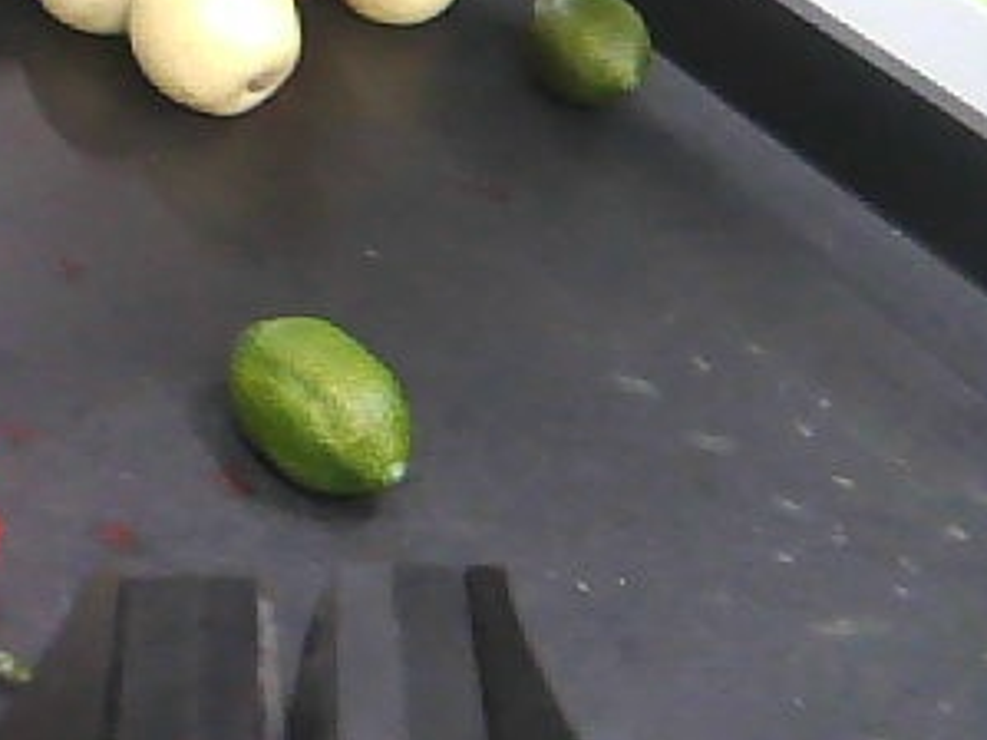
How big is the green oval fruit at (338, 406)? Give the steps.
True size ~ 6.5 cm
Edges: (232, 406), (407, 406)
Size in the image = 407 - 232 = 175 px
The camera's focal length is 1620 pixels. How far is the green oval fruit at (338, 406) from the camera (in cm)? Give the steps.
Distance from the camera = focal length * true size / size in the image = 1620 * 6.5 / 175 = 60.2 cm
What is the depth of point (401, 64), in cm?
92.4
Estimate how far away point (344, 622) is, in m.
0.11
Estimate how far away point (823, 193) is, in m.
0.92
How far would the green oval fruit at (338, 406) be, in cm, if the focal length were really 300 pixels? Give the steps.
Distance from the camera = focal length * true size / size in the image = 300 * 6.5 / 175 = 11.1 cm
